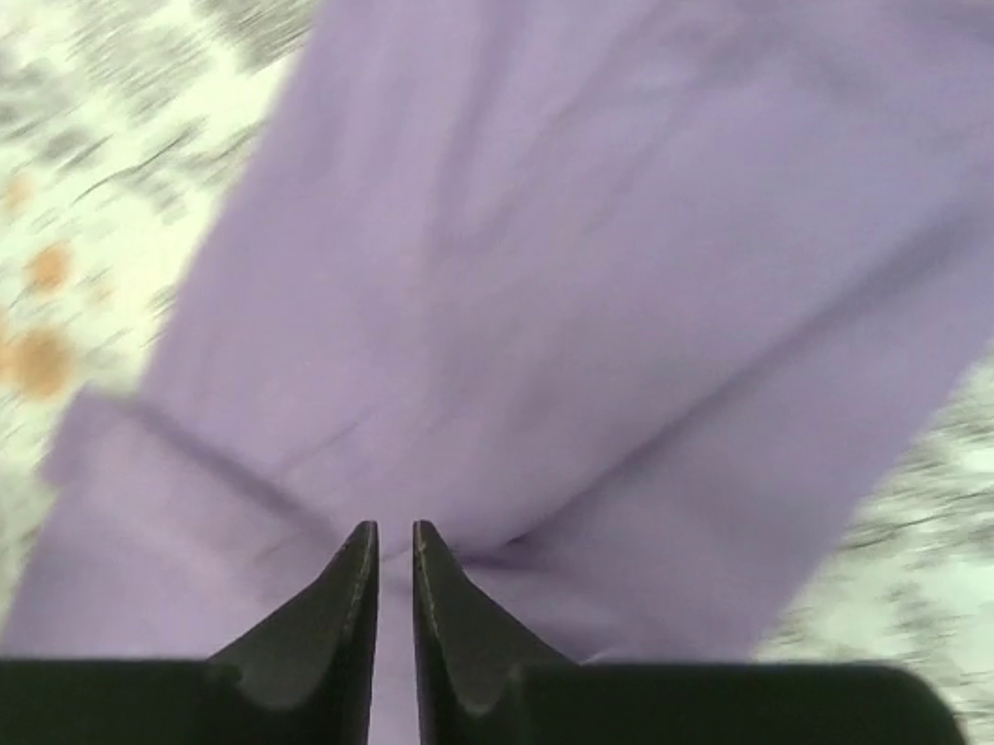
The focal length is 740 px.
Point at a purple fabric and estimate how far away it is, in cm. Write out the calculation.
Pixel: (596, 281)
Endpoints: (251, 166), (835, 539)
Size in pixels = √((835 − 251)² + (539 − 166)²) = 693 px
Real size ≈ 22.1 cm
Distance from the camera = focal length × real size ÷ size in pixels = 740 × 22.1 ÷ 693 = 23.6 cm
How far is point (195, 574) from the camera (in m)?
0.273
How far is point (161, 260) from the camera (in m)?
0.277
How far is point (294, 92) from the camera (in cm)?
25.5
